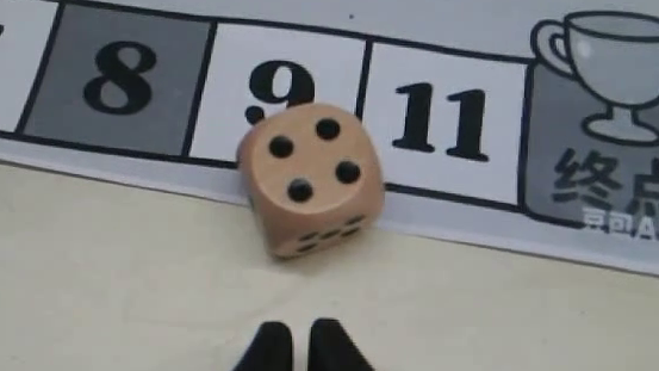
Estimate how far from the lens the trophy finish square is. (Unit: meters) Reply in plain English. I'd estimate 0.164 m.
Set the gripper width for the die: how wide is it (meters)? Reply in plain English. About 0.030 m across.
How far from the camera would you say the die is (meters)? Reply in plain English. Maybe 0.130 m.
